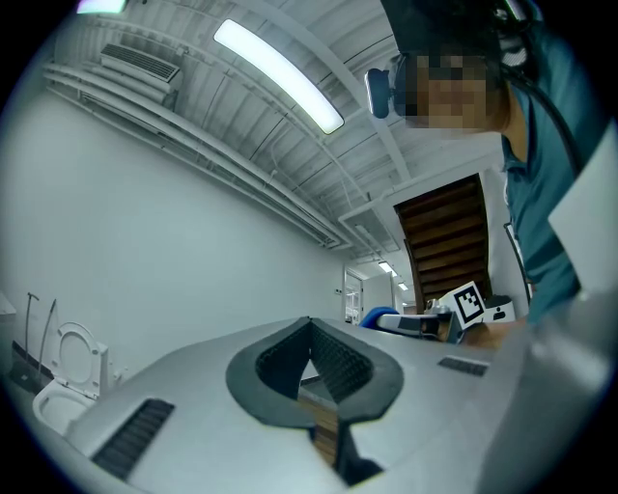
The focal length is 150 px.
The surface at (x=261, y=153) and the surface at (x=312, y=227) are 3.9 feet apart.
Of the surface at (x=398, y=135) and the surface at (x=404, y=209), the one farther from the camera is the surface at (x=404, y=209).
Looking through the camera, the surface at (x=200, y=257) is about 3.6 feet away.
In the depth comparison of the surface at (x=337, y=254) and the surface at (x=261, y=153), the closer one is the surface at (x=261, y=153).
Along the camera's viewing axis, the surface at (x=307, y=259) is 6.7 feet out.
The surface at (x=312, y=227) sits 7.0 feet from the camera.
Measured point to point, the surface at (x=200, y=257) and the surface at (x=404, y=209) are 7.5 feet apart.
